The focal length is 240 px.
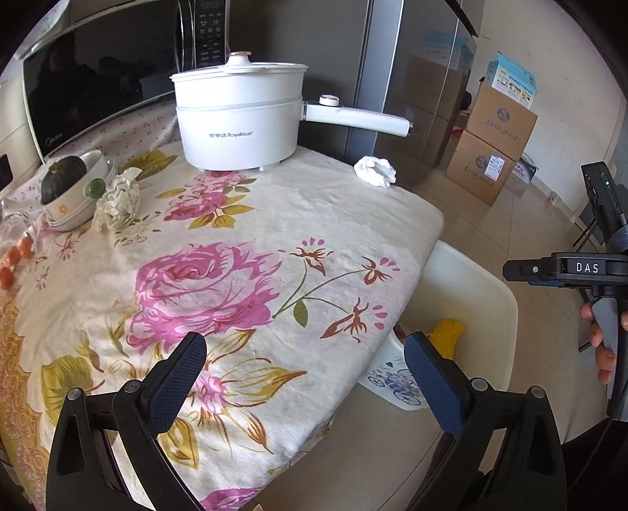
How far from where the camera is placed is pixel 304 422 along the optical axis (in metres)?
0.154

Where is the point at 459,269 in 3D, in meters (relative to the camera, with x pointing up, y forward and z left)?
(-0.007, 0.376, -0.276)

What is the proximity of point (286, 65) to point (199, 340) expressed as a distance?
0.360 meters

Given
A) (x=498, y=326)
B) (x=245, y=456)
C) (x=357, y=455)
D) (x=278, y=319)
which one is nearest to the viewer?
(x=245, y=456)

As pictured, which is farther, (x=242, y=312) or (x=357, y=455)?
(x=357, y=455)

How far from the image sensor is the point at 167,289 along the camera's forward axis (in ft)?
0.716

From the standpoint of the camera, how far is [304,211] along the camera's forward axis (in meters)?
0.314

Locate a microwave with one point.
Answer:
[98, 79]

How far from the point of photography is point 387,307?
0.740 feet

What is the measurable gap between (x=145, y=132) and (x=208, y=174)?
10.35 inches

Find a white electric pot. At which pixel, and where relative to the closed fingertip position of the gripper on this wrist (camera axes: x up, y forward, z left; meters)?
(240, 118), offset (0.244, 0.158, 0.095)

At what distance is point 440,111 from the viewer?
691mm

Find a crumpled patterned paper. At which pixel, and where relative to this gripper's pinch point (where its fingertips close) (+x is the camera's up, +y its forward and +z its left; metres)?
(118, 201), offset (0.122, 0.116, 0.258)

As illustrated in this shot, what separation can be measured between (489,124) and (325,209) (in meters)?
1.181

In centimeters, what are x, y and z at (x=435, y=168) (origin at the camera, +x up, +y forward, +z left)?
(57.3, 120.6, -76.1)

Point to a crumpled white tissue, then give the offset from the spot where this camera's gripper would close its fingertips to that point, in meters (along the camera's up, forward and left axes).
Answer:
[375, 170], offset (0.191, 0.233, -0.113)

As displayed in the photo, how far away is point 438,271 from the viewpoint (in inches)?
16.03

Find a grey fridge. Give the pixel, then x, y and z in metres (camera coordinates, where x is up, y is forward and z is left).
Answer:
(412,79), at (0.448, 0.410, -0.255)

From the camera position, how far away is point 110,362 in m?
0.164

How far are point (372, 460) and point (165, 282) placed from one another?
497 millimetres

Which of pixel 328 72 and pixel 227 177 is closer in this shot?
pixel 227 177

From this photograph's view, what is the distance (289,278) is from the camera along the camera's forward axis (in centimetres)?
24.0
